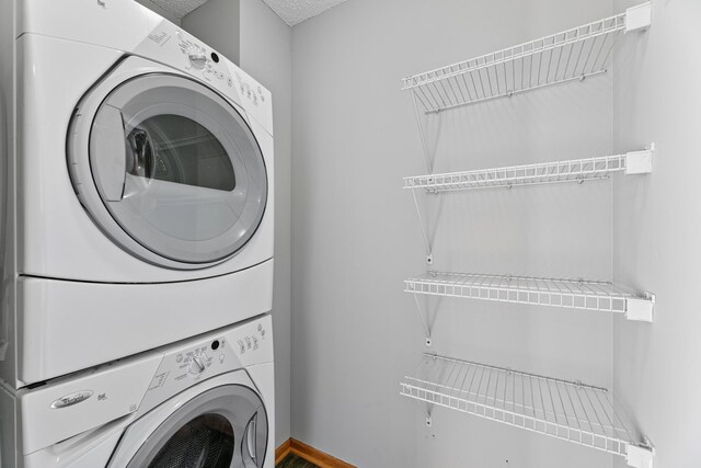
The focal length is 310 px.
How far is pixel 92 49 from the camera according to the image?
0.70 m

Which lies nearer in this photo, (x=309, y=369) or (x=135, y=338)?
(x=135, y=338)

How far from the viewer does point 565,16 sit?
3.68 ft

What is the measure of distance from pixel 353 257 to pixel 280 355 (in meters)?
0.69

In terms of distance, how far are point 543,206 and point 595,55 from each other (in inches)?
21.2

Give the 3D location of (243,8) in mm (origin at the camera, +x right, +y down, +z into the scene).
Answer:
(-519, -1096, 1520)

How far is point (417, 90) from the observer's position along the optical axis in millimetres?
1394

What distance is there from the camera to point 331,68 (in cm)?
167

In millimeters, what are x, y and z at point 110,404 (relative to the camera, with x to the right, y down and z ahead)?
(-550, 391, 715)

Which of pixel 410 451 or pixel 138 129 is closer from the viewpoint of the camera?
pixel 138 129

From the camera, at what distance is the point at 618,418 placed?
0.97 m

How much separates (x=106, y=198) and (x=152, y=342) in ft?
1.24

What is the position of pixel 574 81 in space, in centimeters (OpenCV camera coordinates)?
(80, -54, 111)

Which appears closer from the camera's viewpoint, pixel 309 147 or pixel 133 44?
pixel 133 44

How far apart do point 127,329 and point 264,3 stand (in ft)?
5.54

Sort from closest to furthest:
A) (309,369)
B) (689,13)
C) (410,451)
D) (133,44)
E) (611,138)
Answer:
(689,13)
(133,44)
(611,138)
(410,451)
(309,369)

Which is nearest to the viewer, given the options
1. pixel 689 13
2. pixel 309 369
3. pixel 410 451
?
pixel 689 13

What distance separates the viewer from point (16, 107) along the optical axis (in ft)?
2.07

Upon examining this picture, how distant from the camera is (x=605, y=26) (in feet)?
3.52

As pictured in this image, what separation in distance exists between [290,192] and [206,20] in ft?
3.20

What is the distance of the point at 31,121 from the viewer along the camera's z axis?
62cm

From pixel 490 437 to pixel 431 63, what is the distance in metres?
1.59

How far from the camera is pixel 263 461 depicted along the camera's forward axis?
1.12m
